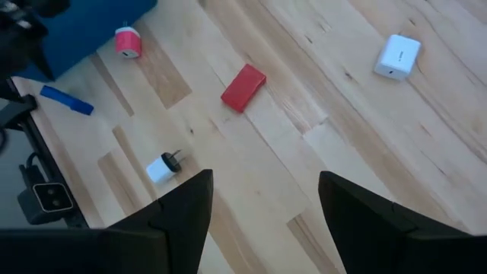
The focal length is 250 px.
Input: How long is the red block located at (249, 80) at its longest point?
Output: 0.063 metres
